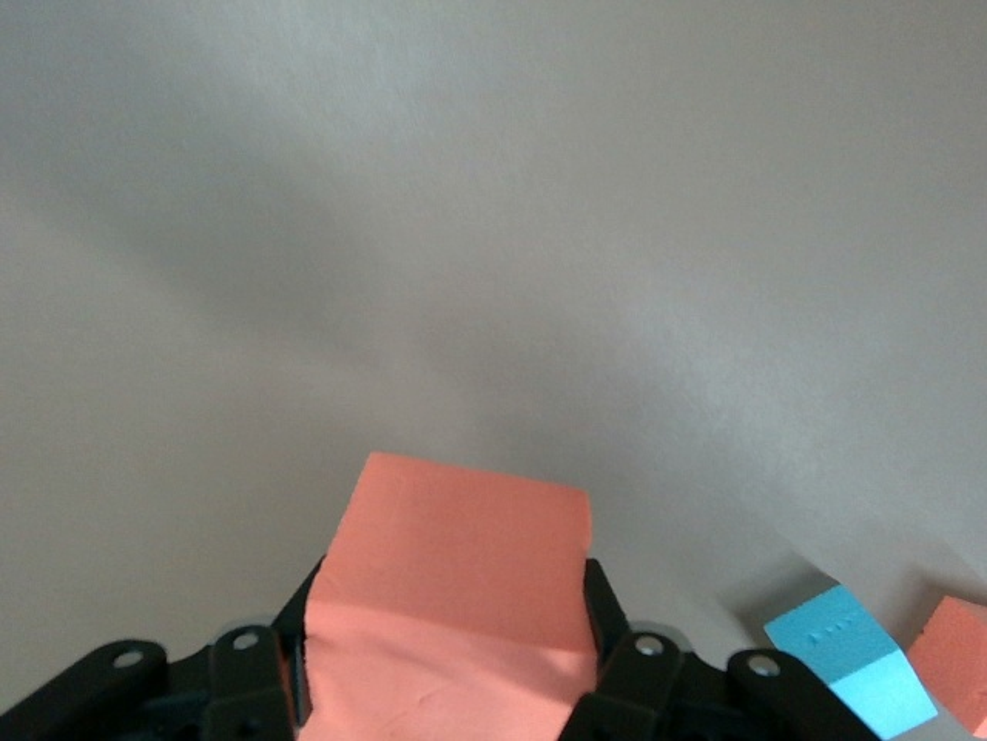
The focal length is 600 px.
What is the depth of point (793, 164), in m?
0.314
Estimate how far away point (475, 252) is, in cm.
31.8
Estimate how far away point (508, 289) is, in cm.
32.5
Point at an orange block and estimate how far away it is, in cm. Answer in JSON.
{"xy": [947, 655], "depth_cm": 39.0}
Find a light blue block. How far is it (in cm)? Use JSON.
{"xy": [830, 632], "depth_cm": 37.3}
